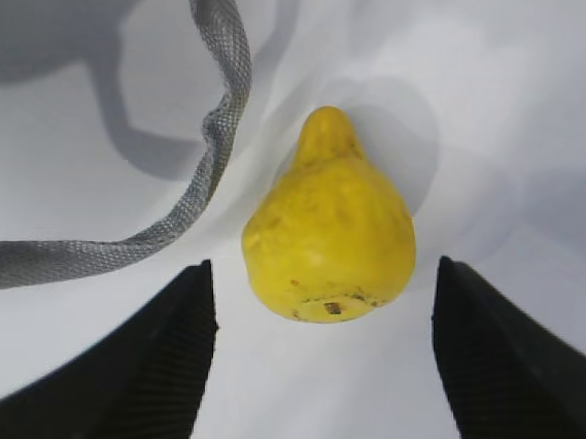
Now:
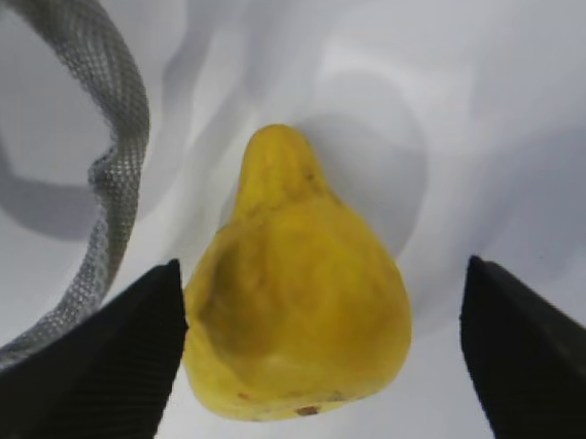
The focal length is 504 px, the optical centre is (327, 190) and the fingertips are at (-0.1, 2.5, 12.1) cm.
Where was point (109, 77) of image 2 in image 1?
[232, 53]
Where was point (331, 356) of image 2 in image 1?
[359, 259]
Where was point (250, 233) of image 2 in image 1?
[307, 176]
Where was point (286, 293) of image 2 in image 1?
[333, 212]
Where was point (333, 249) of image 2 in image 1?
[367, 189]
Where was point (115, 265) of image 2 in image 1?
[212, 190]
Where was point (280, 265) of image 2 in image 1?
[330, 195]
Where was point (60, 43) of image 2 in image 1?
[204, 26]
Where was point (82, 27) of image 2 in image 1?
[223, 16]
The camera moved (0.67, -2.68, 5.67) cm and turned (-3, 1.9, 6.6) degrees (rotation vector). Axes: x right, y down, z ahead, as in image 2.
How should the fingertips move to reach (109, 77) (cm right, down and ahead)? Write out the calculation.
In image 1: (232, 53)
Lens distortion: small
With the camera's turn undone = (232, 53) rotated by (3, -1.9, -6.6) degrees = (196, 36)
Shift in x = 196 - 109 = 87 px
Pixels from centre = 196 - 327 = -131 px
Depth = (focal length * move right - pixels from centre * move ahead) / shift = (504 * 0.67 - (-131) * 5.67) / 87 = (337.68 - (-742.77)) / 87 = 1080.45 / 87 = 12.4 cm
Right of the camera = (x - centre x) * depth / focal length = (109 - 327) * 12.4 / 504 = -5.4 cm
Down from the camera = (y - centre y) * depth / focal length = (77 - 190) * 12.4 / 504 = -2.8 cm
Offset = (right, down, depth) - fingertips = (-5.4, -2.8, 12.4) - (-0.1, 2.5, 12.1) = (-5.3, -5.3, 0.3) cm
If I closed now, would that point be between the fingertips? no
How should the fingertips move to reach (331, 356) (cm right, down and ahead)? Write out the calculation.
In image 1: (359, 259)
Lens distortion: small
With the camera's turn undone = (359, 259) rotated by (3, -1.9, -6.6) degrees = (348, 229)
Shift in y = 229 - 356 = -127 px
Pixels from centre = 229 - 190 = 39 px
Depth = (focal length * move down - pixels from centre * move ahead) / shift = (504 * (-2.68) - 39 * 5.67) / (-127) = (-1350.72 - 221.13) / (-127) = -1571.85 / (-127) = 12.4 cm
Right of the camera = (x - centre x) * depth / focal length = (331 - 327) * 12.4 / 504 = 0.1 cm
Down from the camera = (y - centre y) * depth / focal length = (356 - 190) * 12.4 / 504 = 4.1 cm
Offset = (right, down, depth) - fingertips = (0.1, 4.1, 12.4) - (-0.1, 2.5, 12.1) = (0.2, 1.6, 0.3) cm
If I closed now, would that point be between the fingertips? maybe
